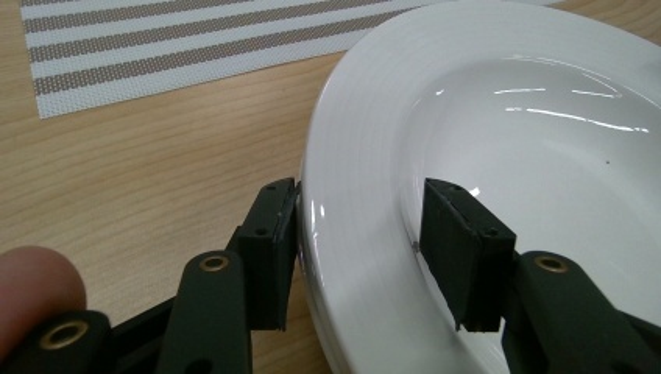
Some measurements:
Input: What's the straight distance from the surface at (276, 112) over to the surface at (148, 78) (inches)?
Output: 2.6
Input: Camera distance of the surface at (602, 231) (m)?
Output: 0.145
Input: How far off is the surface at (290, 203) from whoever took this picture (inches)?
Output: 3.4
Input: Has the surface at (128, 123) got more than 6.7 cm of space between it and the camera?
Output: yes
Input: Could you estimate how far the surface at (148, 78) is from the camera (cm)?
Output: 16.8
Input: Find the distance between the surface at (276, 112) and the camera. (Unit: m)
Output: 0.170
